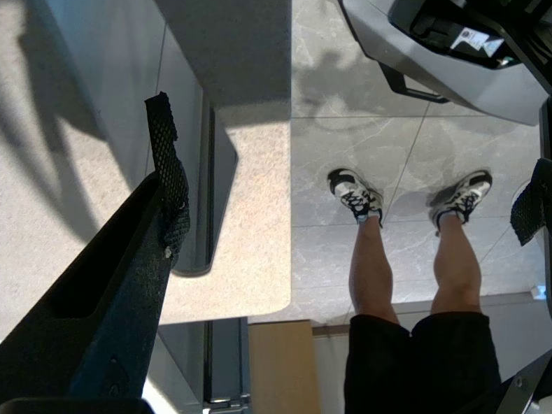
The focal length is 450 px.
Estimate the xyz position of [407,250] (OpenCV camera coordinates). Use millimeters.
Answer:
(564, 187, 1891)

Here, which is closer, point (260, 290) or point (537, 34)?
point (260, 290)

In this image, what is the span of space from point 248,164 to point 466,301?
113.9cm

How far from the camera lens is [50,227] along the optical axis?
172 mm

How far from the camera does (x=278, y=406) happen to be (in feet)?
7.33

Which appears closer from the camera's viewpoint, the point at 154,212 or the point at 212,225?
the point at 154,212

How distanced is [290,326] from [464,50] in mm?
1849

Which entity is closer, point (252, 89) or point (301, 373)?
point (252, 89)

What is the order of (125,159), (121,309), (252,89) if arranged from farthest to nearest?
(125,159)
(252,89)
(121,309)

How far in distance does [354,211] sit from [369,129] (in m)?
0.34

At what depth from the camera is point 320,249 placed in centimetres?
183.0

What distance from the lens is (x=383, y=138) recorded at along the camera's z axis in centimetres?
131.3

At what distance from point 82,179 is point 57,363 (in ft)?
0.29

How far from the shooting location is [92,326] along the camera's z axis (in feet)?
0.25

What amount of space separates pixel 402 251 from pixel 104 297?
6.242 feet

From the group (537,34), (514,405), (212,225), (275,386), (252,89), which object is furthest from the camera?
(275,386)

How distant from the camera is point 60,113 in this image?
124 mm

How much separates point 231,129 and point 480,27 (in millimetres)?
837

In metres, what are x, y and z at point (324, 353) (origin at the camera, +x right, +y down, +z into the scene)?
(0.266, 0.800, 2.468)

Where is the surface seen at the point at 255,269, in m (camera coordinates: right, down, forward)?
(-0.009, 0.028, 0.207)

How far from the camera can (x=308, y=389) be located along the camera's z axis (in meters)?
2.28

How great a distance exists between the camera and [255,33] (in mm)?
103

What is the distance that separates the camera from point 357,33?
0.77 m
